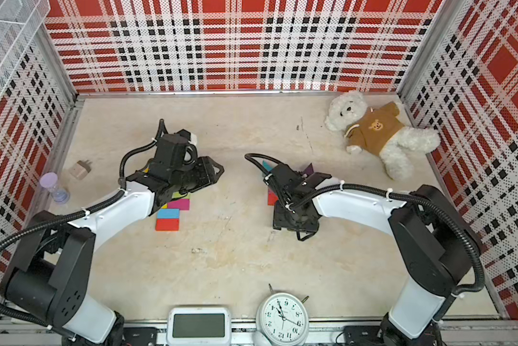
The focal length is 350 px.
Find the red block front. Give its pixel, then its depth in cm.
(160, 224), 91.5 cm
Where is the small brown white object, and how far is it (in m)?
(80, 169), 1.015 m
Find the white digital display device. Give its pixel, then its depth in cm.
(210, 328), 72.9 cm
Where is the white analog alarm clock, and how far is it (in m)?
(282, 317), 0.746 m
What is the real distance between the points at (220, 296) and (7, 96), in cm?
74.6
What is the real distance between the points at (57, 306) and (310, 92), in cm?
107.4
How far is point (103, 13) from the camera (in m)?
1.032
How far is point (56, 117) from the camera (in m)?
1.196
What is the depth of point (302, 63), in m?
1.214
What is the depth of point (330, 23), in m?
1.075
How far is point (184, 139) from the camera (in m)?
0.745
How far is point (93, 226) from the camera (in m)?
0.493
